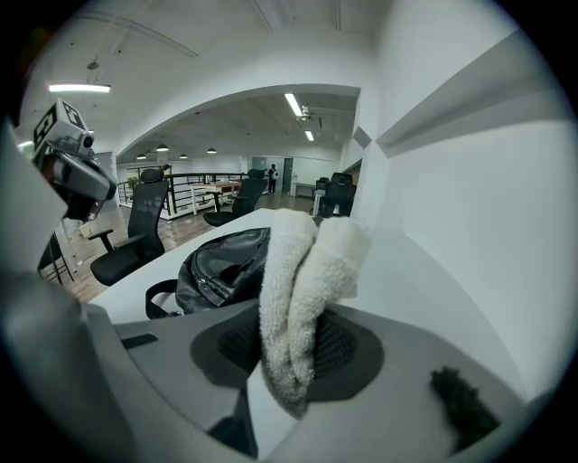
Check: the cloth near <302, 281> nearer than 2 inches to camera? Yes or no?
No

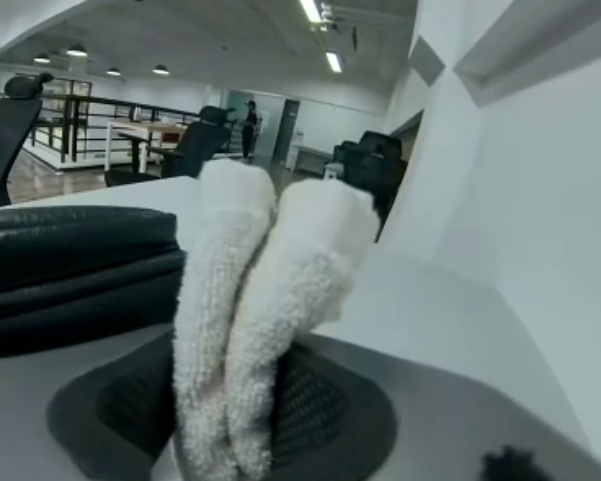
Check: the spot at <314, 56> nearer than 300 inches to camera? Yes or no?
Yes

